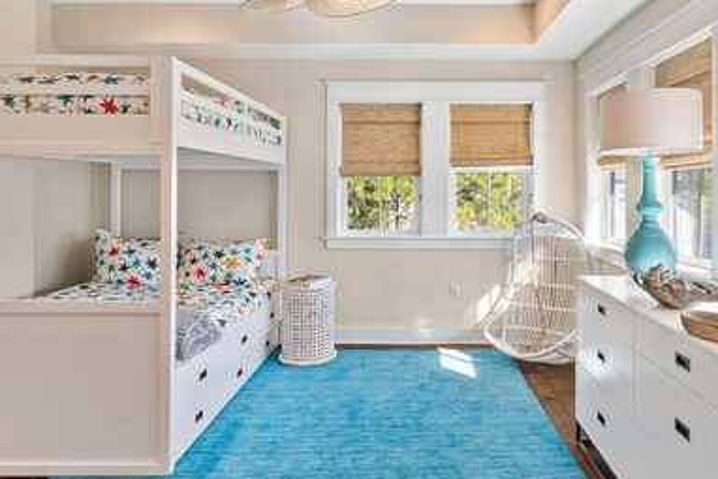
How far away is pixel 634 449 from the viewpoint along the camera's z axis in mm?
1771

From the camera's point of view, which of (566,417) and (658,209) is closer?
(658,209)

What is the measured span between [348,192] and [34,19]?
2.47 metres

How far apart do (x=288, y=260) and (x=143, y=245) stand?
105 centimetres

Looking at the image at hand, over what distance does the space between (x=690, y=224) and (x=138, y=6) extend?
3992 mm

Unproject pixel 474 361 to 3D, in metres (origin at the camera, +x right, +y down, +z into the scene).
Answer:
(0.86, 0.87, 3.54)

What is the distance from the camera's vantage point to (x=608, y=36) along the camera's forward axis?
9.92 ft

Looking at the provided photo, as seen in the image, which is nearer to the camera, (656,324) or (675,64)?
(656,324)

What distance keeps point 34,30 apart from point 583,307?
3.91m

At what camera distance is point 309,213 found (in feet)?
13.4

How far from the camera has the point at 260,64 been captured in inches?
156

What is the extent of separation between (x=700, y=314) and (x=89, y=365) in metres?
2.45

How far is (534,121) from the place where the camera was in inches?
148

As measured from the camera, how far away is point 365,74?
12.7ft

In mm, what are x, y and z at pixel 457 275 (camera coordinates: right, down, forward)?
(840, 278, 3974)

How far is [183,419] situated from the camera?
247cm

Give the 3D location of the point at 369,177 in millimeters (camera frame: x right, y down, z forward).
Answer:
(111, -542, 4059)

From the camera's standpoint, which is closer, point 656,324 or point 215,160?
point 656,324

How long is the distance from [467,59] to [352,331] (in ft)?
7.93

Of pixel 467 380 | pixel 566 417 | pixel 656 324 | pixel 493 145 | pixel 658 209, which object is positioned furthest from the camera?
pixel 493 145

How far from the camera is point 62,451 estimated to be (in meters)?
2.42

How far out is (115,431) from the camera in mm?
2382

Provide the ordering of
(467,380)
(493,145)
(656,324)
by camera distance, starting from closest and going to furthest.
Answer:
(656,324), (467,380), (493,145)
